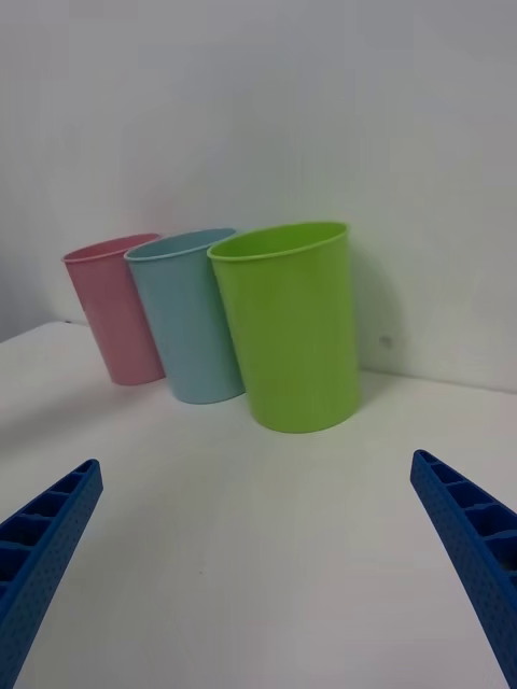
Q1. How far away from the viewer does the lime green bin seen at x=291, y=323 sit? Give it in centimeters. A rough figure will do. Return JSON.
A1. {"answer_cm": 45}

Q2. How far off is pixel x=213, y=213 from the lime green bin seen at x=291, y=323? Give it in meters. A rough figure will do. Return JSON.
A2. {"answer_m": 0.29}

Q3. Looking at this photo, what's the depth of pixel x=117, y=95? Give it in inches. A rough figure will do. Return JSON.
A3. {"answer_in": 26}

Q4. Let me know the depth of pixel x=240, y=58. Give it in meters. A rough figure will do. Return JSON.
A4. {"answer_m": 0.52}

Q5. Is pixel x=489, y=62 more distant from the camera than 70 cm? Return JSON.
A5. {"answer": false}

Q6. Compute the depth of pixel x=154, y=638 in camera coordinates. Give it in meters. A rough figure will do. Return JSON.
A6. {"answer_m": 0.32}

